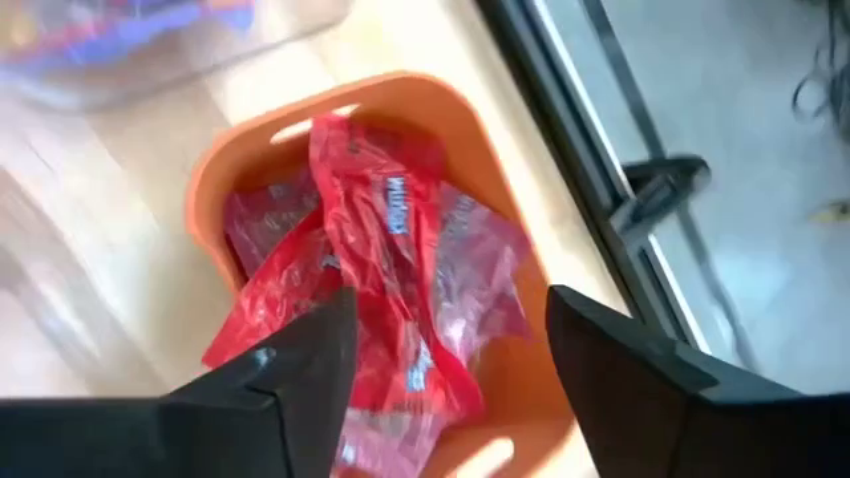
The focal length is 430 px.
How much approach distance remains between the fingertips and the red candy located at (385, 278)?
4.2 cm
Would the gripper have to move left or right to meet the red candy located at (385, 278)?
left
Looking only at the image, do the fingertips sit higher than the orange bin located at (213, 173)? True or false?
false
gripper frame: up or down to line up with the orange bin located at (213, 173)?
up
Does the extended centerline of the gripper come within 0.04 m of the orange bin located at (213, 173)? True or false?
false
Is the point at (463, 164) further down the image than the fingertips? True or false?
false
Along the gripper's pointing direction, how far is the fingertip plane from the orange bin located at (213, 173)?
3.3 cm
